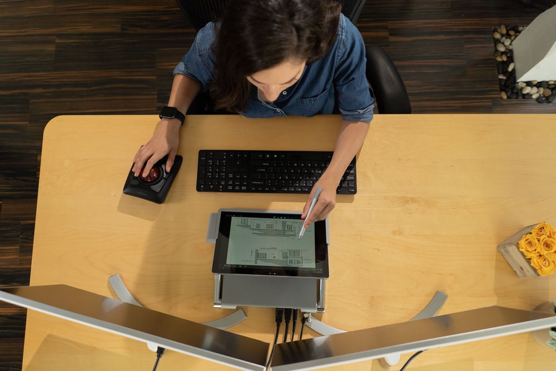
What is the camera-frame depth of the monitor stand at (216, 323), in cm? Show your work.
Opposite edges: (108, 278), (246, 318)
True size across the line of sight ≈ 39.6 cm
Apparent size = √((246 − 108)² + (318 − 278)²) = 144 px
Focal length ≈ 340 px
Distance from the camera = focal length × true size / apparent size = 340 × 39.6 / 144 = 93.5 cm
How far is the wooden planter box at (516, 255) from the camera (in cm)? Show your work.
Opposite edges: (527, 225), (527, 278)
True size across the line of sight ≈ 14.0 cm
Apparent size = 278 − 225 = 53 px
Distance from the camera = focal length × true size / apparent size = 340 × 14.0 / 53 = 89.8 cm
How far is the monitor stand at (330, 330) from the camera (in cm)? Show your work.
Opposite edges: (305, 325), (447, 299)
True size across the line of sight ≈ 38.9 cm
Apparent size = √((447 − 305)² + (325 − 299)²) = 144 px
Distance from the camera = focal length × true size / apparent size = 340 × 38.9 / 144 = 91.8 cm
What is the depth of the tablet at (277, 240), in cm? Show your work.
Opposite edges: (214, 243), (327, 248)
True size across the line of sight ≈ 29.4 cm
Apparent size = √((327 − 214)² + (248 − 243)²) = 113 px
Distance from the camera = focal length × true size / apparent size = 340 × 29.4 / 113 = 88.5 cm
